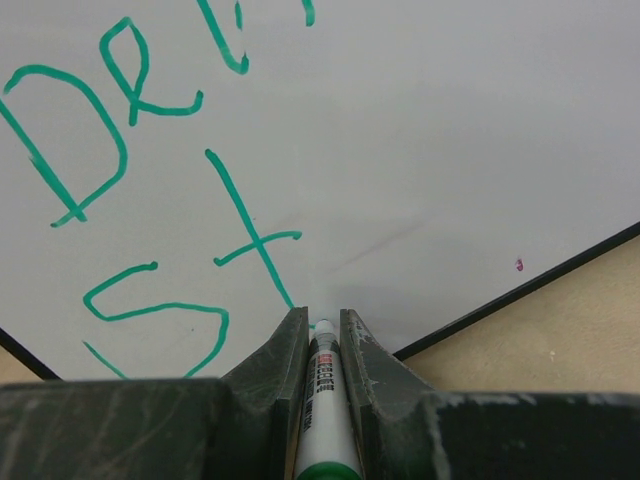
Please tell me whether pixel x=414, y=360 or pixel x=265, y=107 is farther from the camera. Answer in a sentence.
Pixel x=414, y=360 is deeper.
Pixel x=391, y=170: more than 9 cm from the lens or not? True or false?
True
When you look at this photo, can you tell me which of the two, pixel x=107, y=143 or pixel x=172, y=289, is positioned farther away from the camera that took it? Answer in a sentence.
Pixel x=172, y=289 lies farther out.
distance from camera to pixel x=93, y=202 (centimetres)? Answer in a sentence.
The camera is 15.3 cm from pixel x=93, y=202.
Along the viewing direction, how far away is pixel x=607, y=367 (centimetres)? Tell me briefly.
Roughly 17.9 cm.
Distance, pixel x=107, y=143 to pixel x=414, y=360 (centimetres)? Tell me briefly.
16.2 cm or so.
